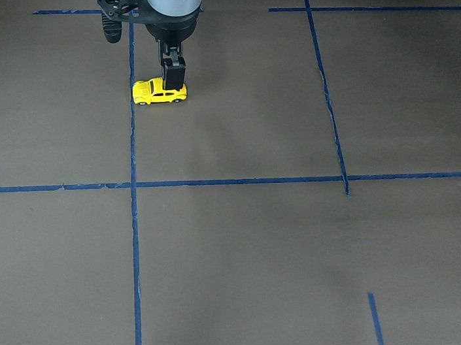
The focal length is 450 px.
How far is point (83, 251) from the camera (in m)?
0.783
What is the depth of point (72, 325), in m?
0.731
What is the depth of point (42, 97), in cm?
90.2
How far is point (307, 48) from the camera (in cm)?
97.6
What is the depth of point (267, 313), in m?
0.754
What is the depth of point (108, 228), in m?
0.804
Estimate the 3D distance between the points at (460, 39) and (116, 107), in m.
0.783
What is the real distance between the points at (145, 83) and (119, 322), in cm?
43.8
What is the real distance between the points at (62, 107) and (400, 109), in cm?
68.5
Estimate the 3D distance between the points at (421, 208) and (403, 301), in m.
0.180
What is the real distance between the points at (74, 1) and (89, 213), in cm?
48.5
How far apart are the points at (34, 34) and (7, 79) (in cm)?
11.8
